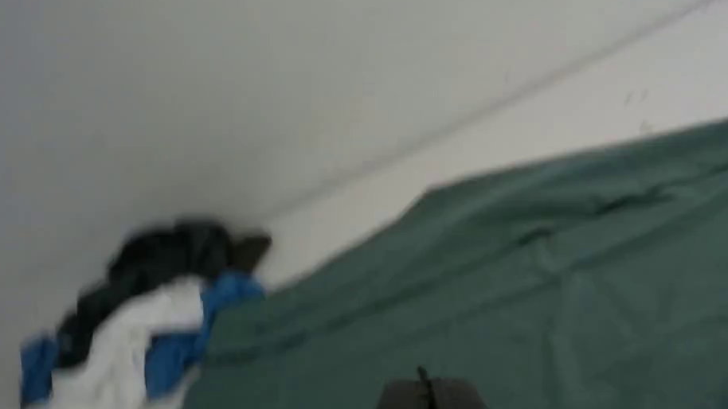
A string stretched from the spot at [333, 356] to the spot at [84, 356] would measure 30.4 centimetres.
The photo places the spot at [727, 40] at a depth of 63.6 centimetres.
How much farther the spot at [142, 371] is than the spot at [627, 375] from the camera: 36.4 centimetres.
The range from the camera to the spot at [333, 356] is 64.6 centimetres.
